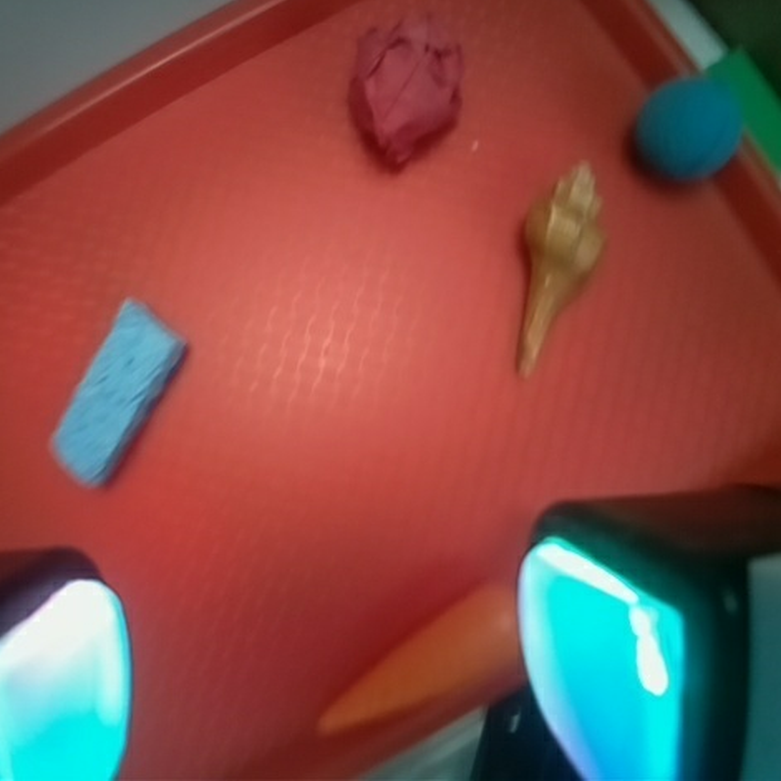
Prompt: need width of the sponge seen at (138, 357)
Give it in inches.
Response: 1.1 inches

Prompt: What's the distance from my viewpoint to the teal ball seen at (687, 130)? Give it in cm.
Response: 19.7 centimetres

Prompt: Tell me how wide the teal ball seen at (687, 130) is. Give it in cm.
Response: 3.9 centimetres

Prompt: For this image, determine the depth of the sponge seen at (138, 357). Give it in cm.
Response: 20.2 centimetres

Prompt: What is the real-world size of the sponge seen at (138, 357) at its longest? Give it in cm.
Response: 6.5 centimetres

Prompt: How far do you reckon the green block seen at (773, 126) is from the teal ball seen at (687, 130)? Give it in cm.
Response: 6.9 centimetres

